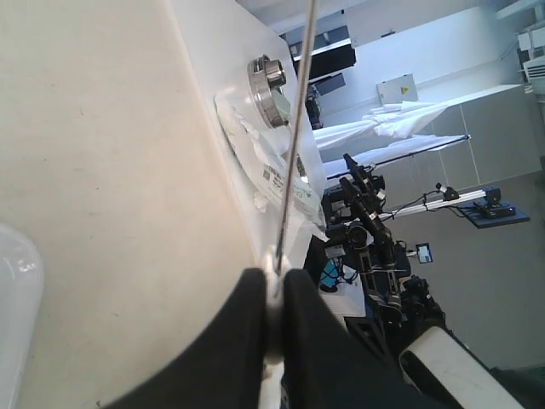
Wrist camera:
Query: Estimate how far from the lens pixel (x=271, y=186) is.
Result: 72.1cm
Query: Estimate how far from the lens pixel (x=375, y=250) is.
Result: 137.8cm
Query: Estimate how far from the lens pixel (x=247, y=200) is.
Result: 80.2cm
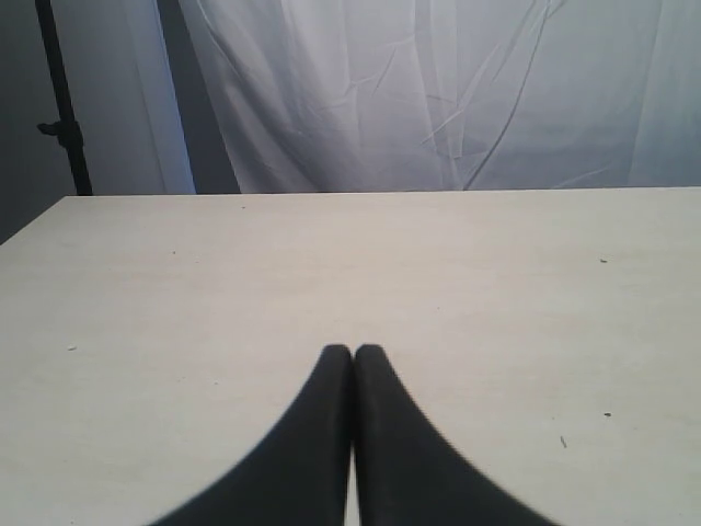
Query: Estimate how far from the lens pixel (x=517, y=128) is.
Result: 77.1cm
Query: Estimate how far from the lens pixel (x=112, y=184) is.
Result: 94.2cm
Query: Estimate how far from the lens pixel (x=581, y=84) is.
Result: 73.5cm
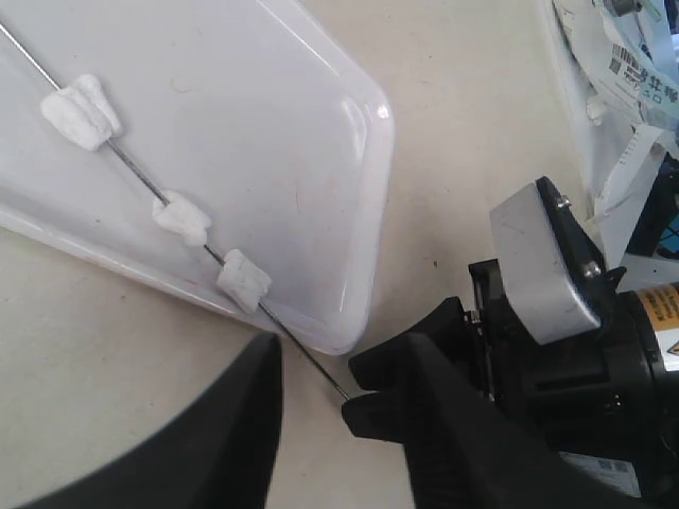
Query: Estimate how far from the lens pixel (x=300, y=70) is.
Result: 32.1cm
Query: Estimate how far from the lens pixel (x=592, y=231) is.
Result: 74.6cm
Query: Estimate how far from the lens pixel (x=187, y=266) is.
Result: 24.0cm
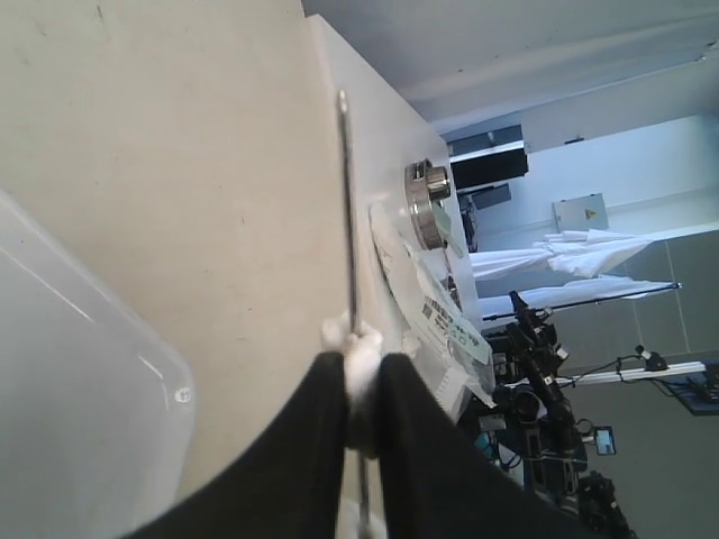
Query: Estimate how far from the lens pixel (x=686, y=154) is.
Result: 555.0cm
Query: Estimate how far from the lens pixel (x=130, y=394) is.
Result: 29.9cm
Query: Estimate how far from the lens pixel (x=419, y=148) is.
Result: 149.6cm
